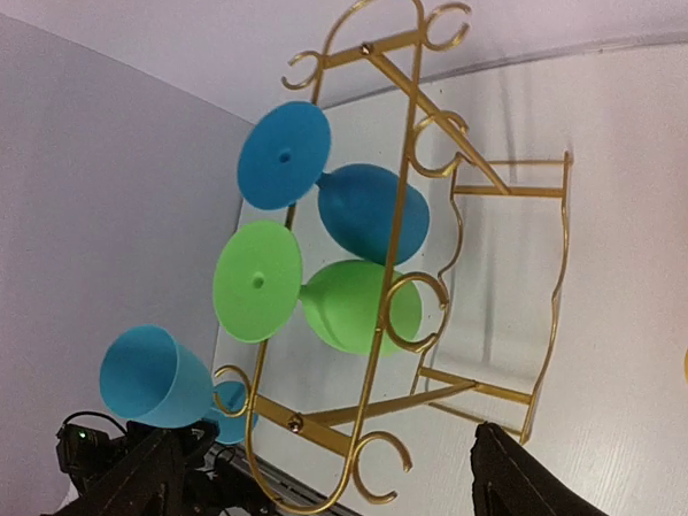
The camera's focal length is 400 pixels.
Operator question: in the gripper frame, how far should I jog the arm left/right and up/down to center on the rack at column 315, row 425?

left: 0.006 meters, down: 0.081 meters

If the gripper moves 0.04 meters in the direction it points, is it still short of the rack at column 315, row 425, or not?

yes

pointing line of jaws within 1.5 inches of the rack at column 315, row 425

no

